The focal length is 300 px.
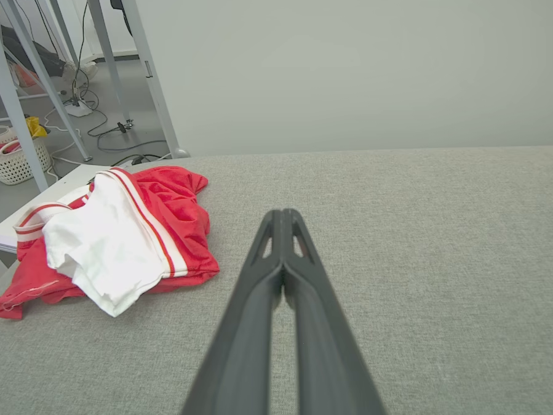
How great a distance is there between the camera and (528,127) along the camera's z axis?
0.61 meters

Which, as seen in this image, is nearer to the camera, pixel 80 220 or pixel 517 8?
pixel 80 220

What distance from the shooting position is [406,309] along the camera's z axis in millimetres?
240

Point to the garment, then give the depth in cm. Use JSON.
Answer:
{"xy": [117, 239], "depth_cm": 25.8}

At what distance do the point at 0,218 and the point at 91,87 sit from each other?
1.52m

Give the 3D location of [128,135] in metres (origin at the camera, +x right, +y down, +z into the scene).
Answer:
(-0.734, -0.357, 1.458)

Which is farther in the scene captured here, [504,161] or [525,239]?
[504,161]

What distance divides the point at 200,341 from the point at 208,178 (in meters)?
0.24

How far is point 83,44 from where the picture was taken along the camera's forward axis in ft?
7.41

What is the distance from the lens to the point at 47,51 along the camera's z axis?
1848 mm

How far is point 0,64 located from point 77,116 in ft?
3.43

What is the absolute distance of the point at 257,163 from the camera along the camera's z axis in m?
0.45

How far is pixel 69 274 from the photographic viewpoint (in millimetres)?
254

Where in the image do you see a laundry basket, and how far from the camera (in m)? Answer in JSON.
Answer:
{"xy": [9, 156], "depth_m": 1.090}

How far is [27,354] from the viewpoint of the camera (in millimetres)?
239

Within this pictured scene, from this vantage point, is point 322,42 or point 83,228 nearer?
point 83,228

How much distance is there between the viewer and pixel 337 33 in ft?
1.78

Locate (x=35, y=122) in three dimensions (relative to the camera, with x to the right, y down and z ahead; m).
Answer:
(-0.989, -0.351, 1.175)

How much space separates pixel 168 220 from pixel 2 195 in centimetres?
130.5
